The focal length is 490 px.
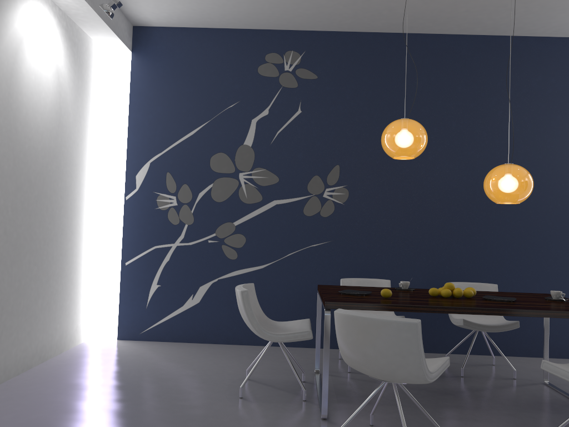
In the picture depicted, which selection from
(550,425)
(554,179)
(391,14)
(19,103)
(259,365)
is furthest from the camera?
(554,179)

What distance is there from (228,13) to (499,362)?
14.9ft

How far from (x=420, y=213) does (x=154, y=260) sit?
9.75 feet

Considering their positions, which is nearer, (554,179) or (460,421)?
(460,421)

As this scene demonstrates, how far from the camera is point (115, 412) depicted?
10.8 ft

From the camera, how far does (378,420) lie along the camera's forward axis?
10.8ft

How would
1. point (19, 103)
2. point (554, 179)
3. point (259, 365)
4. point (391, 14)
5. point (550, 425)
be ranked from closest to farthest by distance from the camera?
point (550, 425), point (19, 103), point (259, 365), point (391, 14), point (554, 179)

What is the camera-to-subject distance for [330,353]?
5.14 meters

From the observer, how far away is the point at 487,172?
538 cm

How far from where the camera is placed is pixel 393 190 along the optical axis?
17.7 feet

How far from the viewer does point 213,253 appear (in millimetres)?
5411

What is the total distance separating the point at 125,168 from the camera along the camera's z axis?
578cm

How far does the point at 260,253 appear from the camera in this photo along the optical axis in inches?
213

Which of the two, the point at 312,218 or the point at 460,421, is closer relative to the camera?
the point at 460,421

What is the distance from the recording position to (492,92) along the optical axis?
17.8 feet

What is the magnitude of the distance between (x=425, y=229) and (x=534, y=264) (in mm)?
1225

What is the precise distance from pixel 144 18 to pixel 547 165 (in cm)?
465

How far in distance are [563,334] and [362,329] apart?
3.72 meters

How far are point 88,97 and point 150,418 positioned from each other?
135 inches

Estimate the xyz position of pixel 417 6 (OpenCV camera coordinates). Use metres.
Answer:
(1.30, -2.03, 4.84)

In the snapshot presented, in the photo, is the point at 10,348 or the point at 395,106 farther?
the point at 395,106

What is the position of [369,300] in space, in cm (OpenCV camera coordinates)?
(59, 61, 344)

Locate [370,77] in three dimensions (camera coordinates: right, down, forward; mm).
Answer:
(950, -1504, 5455)
